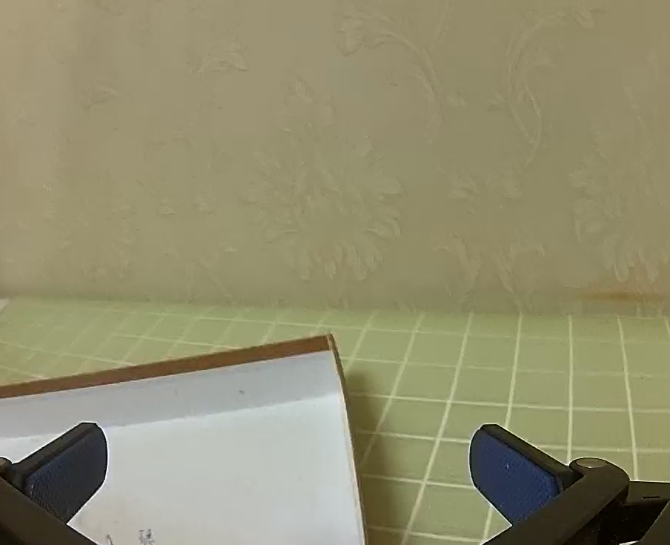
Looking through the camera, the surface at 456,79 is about 371 millimeters away.
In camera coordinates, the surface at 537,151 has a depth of 373 millimeters.
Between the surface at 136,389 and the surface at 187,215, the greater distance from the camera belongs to the surface at 187,215.
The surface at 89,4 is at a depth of 431 millimeters.
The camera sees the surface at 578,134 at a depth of 357 millimeters.
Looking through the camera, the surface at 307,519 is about 259 millimeters away.
